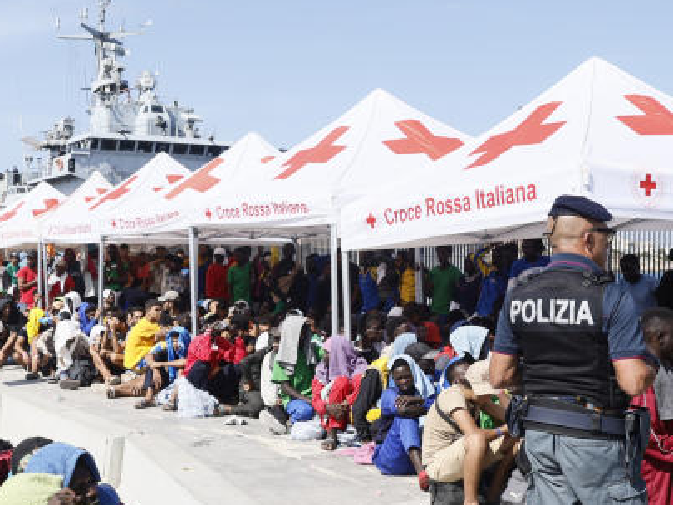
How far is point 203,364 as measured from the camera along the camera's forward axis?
10.6m

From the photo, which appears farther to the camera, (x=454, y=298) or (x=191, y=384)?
(x=454, y=298)

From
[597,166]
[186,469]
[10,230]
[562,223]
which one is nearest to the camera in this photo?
[562,223]

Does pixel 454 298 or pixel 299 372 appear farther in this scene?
pixel 454 298

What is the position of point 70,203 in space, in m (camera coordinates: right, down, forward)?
(-5.00, -0.91, 17.75)

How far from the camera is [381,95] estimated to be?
1073 cm

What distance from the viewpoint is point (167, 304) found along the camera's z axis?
12655mm

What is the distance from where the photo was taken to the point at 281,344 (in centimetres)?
990

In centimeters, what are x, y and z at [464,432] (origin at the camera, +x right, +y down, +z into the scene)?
(86, 122, 642)

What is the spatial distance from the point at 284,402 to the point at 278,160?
3.00m

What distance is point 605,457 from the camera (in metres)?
3.78

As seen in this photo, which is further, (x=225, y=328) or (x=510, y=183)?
(x=225, y=328)

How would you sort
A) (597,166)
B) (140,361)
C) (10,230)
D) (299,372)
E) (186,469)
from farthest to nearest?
1. (10,230)
2. (140,361)
3. (299,372)
4. (597,166)
5. (186,469)

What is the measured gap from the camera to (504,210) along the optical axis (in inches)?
259

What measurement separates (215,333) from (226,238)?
16.8 ft

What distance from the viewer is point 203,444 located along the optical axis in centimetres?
878

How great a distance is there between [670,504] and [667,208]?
2.06 meters

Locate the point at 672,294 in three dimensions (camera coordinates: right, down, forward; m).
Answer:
(3.23, 0.43, 9.45)

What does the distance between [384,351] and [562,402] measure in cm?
489

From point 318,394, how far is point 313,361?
86 cm

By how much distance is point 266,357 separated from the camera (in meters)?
10.2

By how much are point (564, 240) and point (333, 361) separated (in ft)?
17.4

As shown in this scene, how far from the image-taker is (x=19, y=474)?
4.03m
